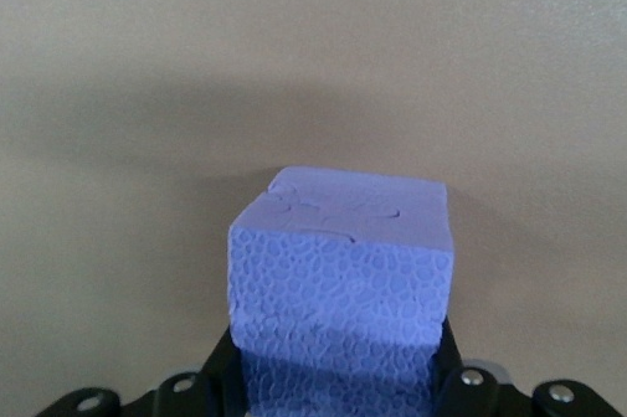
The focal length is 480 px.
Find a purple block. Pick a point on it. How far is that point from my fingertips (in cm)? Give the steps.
Where the fingertips would meet: at (341, 331), depth ≈ 16.4 cm
Purple block: at (340, 255), depth ≈ 12.4 cm
Ahead = object depth - fingertip depth = 12.4 - 16.4 = -4.0 cm
Right of the fingertips ≈ 0.2 cm
Down from the fingertips ≈ -3.5 cm
Total distance = √(ahead² + right² + down²) = √((-4.0)² + 0.2² + (-3.5)²) = 5.3 cm
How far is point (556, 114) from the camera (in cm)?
16.2
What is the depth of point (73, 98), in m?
0.176
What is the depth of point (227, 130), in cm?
17.3
